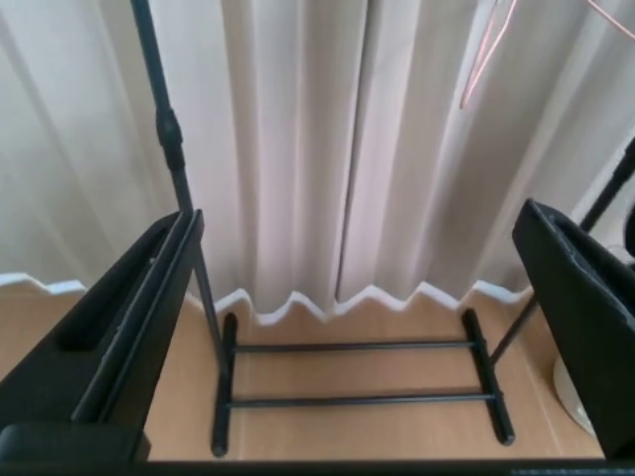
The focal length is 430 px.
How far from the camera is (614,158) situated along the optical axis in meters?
0.99

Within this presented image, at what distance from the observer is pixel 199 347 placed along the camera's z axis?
1.29m

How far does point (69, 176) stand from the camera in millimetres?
1023

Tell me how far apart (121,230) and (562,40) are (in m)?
1.07

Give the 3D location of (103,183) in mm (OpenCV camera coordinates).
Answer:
(-492, -127, 997)

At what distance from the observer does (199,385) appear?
3.982 ft

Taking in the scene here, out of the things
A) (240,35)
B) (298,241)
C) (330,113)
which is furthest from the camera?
(298,241)

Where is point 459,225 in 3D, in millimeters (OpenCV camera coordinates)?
(395, -36, 1196)

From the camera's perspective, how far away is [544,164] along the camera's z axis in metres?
1.02

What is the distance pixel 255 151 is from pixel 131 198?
1.203ft

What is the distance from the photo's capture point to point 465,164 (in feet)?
3.45

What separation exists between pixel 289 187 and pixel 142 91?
0.38 m

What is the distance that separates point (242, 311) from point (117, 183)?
0.56 m

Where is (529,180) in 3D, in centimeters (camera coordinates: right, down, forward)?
(51.1, -13.9, 102.8)

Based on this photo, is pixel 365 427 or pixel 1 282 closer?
pixel 365 427

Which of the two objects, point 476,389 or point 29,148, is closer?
point 29,148

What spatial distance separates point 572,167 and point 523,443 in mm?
730

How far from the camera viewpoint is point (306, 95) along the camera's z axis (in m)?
0.88

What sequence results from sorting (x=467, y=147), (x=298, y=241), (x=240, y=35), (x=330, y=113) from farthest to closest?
(x=298, y=241), (x=467, y=147), (x=330, y=113), (x=240, y=35)

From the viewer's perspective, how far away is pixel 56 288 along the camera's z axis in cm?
139.9

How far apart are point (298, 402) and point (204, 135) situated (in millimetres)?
740

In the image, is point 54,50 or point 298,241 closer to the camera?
point 54,50

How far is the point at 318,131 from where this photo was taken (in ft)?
3.02
